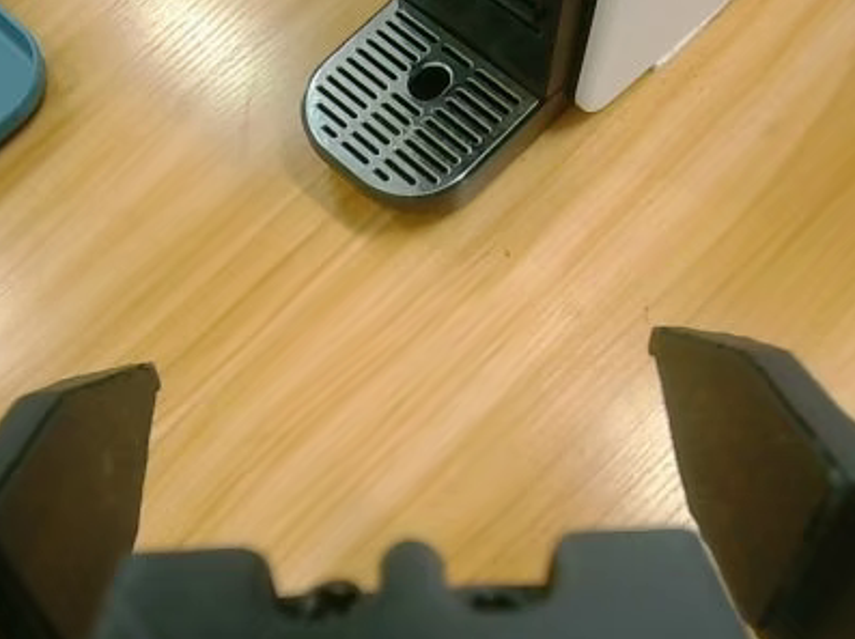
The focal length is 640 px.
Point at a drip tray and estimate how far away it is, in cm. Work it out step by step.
Pixel: (412, 112)
Edges: (357, 183), (462, 44)
Size in the image = √((462 - 357)² + (183 - 44)²) = 174 px
Real size ≈ 7.5 cm
Depth = focal length × real size / size in the image = 640 × 7.5 / 174 = 27.6 cm
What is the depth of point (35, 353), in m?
0.275
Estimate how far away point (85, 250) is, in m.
0.286
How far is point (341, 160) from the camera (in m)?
0.259
